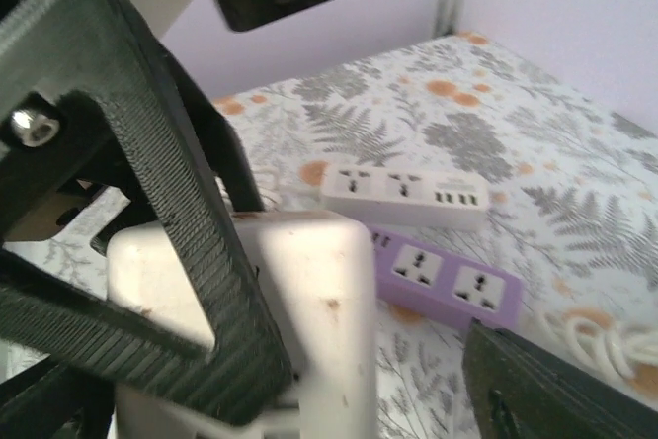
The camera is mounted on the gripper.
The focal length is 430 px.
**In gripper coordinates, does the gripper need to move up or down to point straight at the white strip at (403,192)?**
down

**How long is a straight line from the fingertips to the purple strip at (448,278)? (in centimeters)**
around 27.4 centimeters

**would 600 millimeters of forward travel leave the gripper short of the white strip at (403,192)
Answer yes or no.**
no

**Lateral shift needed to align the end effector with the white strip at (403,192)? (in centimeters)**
9.9 centimeters right

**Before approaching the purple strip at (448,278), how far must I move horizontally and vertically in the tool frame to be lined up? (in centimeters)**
11.9 centimeters right and 12.6 centimeters down

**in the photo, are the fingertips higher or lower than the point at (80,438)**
higher

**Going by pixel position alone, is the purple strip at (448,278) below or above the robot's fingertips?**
above

